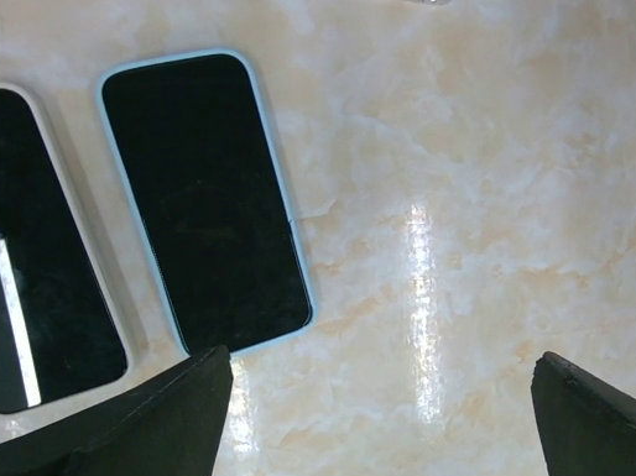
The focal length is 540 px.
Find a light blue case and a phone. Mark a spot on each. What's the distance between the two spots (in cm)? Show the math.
Light blue case: at (219, 50), depth ≈ 26.0 cm
Phone: at (180, 102), depth ≈ 25.8 cm
Offset in the image plane ≈ 3.2 cm
Depth offset = 26.0 - 25.8 = 0.2 cm
Total distance = sqrt(offset in the image plane^2 + depth offset^2) = sqrt(3.2^2 + 0.2^2) = 3.2 cm
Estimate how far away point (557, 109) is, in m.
0.327
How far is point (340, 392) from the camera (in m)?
0.320
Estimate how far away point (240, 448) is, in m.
0.308
